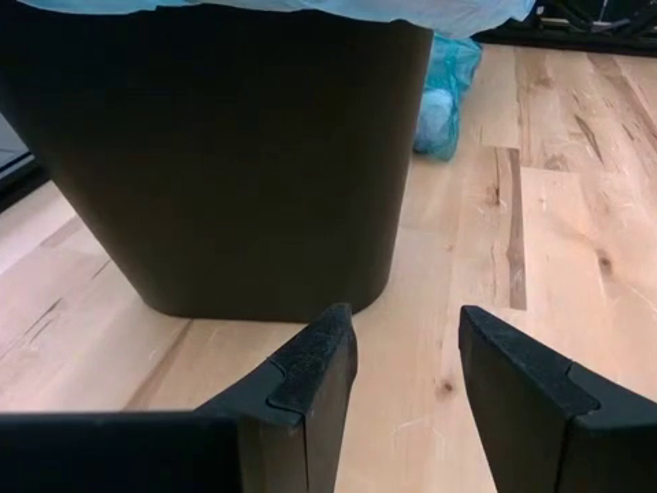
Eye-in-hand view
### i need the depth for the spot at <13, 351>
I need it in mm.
Approximately 237 mm.

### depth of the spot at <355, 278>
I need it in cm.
Approximately 22.2 cm.

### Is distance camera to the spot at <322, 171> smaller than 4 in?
No.

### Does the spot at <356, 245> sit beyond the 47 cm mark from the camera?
No.

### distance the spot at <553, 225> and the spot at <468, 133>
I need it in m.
Approximately 0.141 m.

